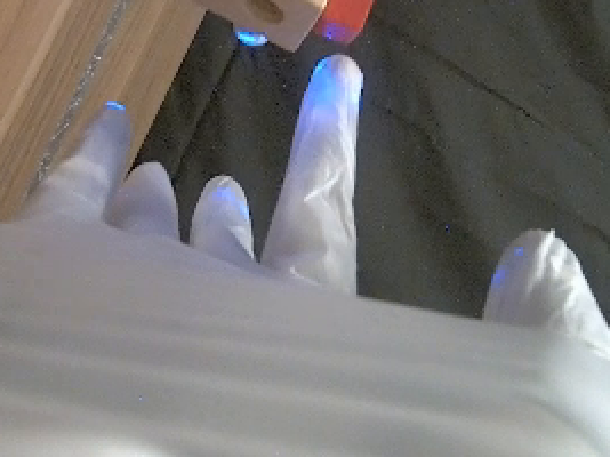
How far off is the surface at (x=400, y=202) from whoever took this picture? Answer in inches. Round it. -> About 26 inches.
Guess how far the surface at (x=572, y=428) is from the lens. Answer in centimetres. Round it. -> About 7 centimetres.
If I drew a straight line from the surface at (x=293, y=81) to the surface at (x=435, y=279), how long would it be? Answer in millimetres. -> About 295 millimetres.
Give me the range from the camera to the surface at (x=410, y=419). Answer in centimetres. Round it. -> About 7 centimetres.
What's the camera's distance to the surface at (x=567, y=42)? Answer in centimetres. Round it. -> About 69 centimetres.
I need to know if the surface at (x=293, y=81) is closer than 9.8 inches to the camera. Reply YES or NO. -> NO.
